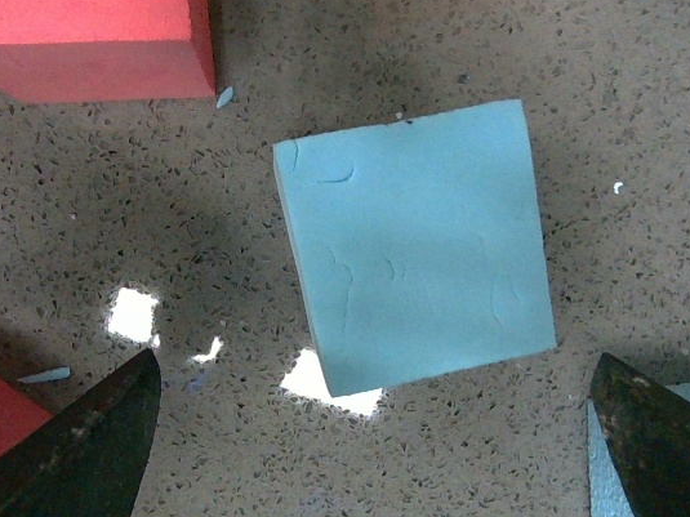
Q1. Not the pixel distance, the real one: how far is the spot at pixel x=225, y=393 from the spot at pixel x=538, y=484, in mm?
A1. 125 millimeters

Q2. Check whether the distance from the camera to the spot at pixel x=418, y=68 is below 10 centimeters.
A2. no

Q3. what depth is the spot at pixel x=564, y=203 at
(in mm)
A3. 191 millimeters

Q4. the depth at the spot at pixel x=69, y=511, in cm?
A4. 6.7 centimeters

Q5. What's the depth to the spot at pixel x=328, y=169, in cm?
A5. 11.6 centimeters

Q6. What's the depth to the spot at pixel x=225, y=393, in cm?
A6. 17.5 centimeters

